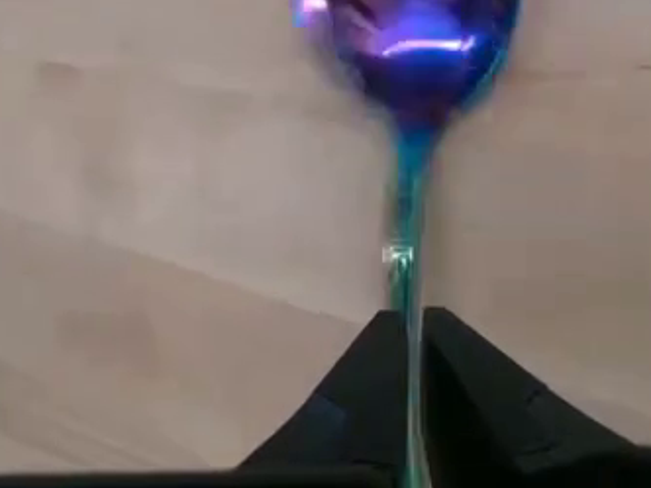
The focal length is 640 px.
Tell me the distance between the camera and the point at (553, 277). In centimetres, please. Digits only.
=> 11.8
I need to know: is the point at (528, 292) over 30 centimetres from the camera?
=> no
Depth to the point at (199, 6), please. In centimetres, please. Digits only.
=> 14.6
Distance of the point at (532, 138) from the lens, in centimetres? Digits only.
=> 11.6
Give me the range from the camera to the point at (220, 116). In centimetres, please. Digits only.
=> 14.7
Calculate the distance from the point at (553, 277) to the point at (410, 57). In centimetres, please. Digits only.
=> 4.9
